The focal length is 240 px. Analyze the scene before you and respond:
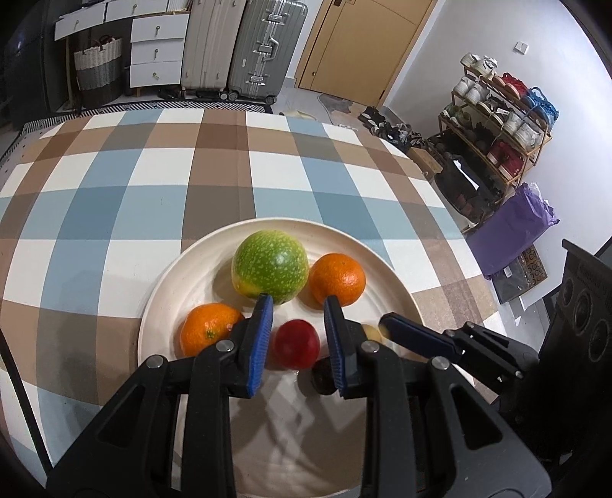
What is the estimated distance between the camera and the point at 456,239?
1.149ft

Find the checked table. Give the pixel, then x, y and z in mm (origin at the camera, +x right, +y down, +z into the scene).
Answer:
(230,172), at (-84, -82, 266)

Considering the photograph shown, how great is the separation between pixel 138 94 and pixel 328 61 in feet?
6.111

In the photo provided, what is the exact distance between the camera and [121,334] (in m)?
0.131

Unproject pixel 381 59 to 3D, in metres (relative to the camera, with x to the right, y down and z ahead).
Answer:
(0.914, -2.046, 1.947)

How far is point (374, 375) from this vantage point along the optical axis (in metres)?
0.063

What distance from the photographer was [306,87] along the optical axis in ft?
7.072

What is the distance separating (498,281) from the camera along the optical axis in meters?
1.178

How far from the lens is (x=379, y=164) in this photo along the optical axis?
1.316 ft

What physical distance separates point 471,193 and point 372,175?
726 millimetres

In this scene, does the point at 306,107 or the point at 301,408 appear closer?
the point at 301,408

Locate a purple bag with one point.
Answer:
(513,230)

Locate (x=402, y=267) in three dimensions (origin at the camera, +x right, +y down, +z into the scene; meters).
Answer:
(0.124, 0.031, 0.265)

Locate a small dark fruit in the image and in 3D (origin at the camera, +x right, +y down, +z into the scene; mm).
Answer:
(323,377), at (16, 93, 141)

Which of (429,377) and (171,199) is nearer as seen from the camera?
(429,377)

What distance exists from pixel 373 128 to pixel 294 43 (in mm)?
998

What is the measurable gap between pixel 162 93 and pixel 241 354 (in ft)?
6.525

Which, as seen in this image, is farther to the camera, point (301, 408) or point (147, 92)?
point (147, 92)

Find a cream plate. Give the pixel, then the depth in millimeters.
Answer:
[191, 264], 161 millimeters

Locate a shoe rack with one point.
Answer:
[497,126]

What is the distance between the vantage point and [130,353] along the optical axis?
12.6cm

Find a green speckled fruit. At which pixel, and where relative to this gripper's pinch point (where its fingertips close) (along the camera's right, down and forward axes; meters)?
(270, 266), offset (-0.018, -0.019, 0.017)

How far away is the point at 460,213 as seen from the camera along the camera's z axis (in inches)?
32.01
